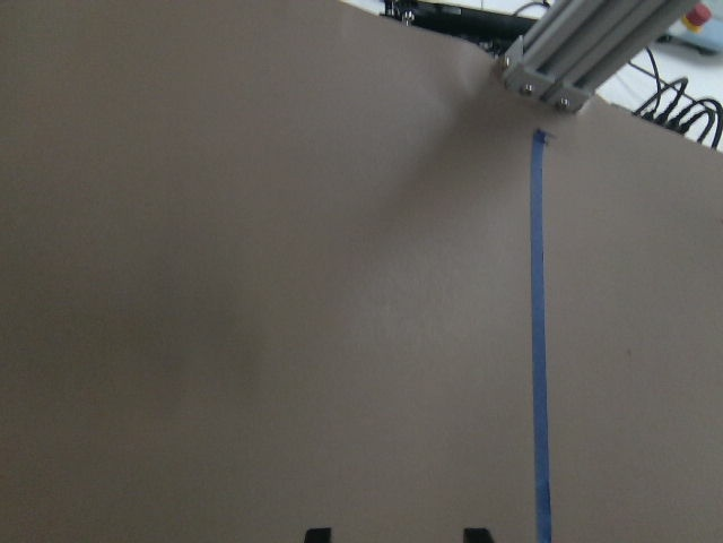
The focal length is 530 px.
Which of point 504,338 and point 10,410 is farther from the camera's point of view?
point 504,338

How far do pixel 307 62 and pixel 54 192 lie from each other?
0.17 meters

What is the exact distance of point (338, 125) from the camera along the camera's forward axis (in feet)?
1.09

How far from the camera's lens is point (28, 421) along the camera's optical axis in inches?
8.80

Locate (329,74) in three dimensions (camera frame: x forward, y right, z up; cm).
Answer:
(34.5, -2.1, 13.1)

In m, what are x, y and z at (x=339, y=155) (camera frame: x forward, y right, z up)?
(0.326, -0.014, 0.074)

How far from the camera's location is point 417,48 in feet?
1.25

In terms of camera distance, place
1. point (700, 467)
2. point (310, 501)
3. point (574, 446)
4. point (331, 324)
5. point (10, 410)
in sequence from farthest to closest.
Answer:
point (700, 467) > point (574, 446) > point (331, 324) > point (310, 501) > point (10, 410)

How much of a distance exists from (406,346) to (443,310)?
0.04 metres

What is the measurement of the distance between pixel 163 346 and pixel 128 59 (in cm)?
16.7

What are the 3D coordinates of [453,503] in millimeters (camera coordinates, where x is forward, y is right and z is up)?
(271, 47, -118)

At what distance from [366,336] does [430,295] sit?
0.05 m

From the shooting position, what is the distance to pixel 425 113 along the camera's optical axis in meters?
0.36

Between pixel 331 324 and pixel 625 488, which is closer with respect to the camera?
pixel 331 324

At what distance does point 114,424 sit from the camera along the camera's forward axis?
235 mm

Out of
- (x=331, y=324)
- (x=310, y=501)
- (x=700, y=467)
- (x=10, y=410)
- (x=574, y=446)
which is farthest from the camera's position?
(x=700, y=467)

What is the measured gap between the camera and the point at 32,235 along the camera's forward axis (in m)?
0.25

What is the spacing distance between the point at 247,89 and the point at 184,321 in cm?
14.9

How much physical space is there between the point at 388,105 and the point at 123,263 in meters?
0.20

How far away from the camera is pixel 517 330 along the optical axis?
324mm

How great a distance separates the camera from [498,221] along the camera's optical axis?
352 millimetres

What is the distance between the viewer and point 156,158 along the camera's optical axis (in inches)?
11.17

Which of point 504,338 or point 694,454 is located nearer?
point 504,338
